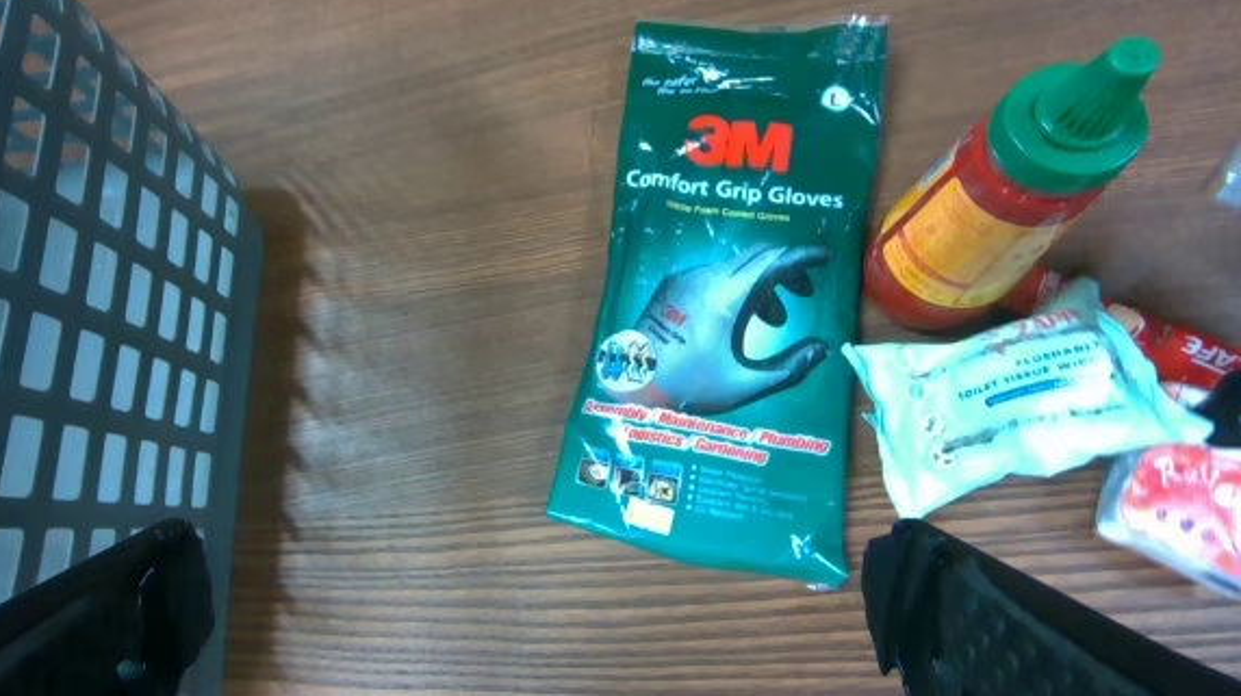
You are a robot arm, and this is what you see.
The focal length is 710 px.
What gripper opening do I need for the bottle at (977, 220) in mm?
Something like 46 millimeters.
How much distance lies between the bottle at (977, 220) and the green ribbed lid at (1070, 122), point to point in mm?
49 millimeters or so.
